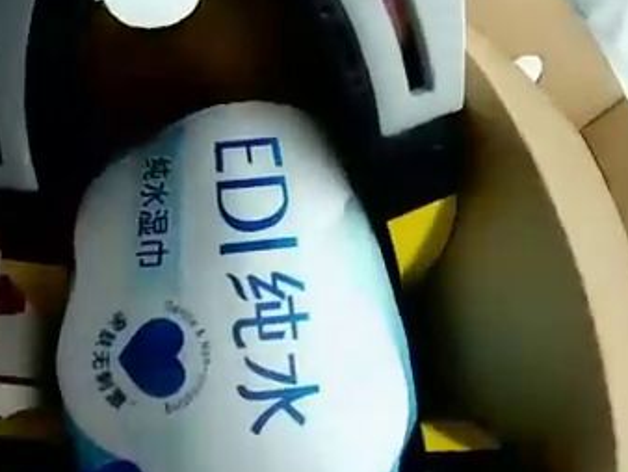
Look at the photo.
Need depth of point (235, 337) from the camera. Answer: 7 centimeters or so.
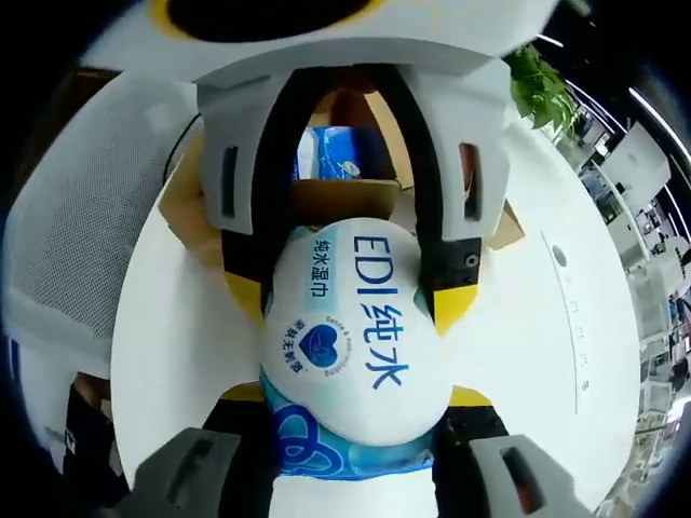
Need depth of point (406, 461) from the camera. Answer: 6 centimeters or so.
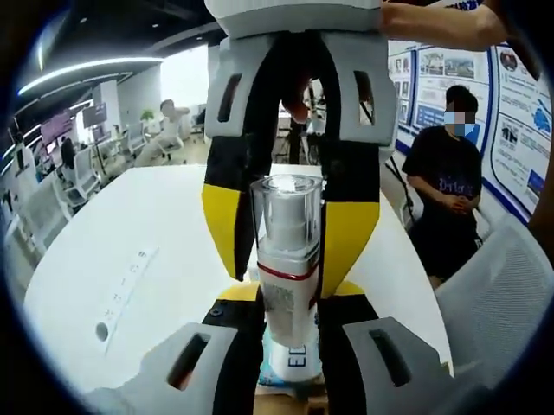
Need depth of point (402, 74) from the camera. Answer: 166 centimeters or so.
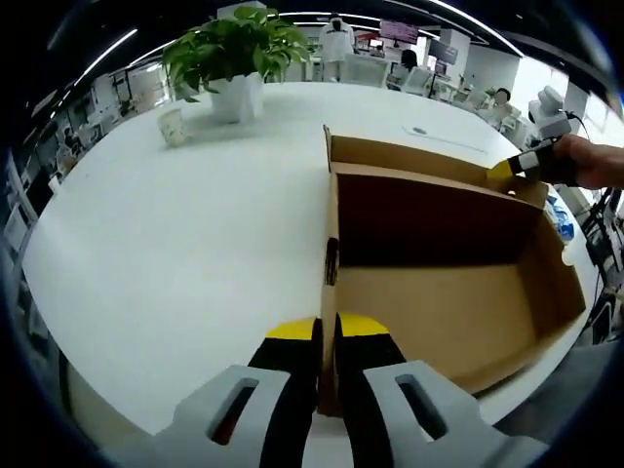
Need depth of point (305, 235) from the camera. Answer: 22 centimeters or so.
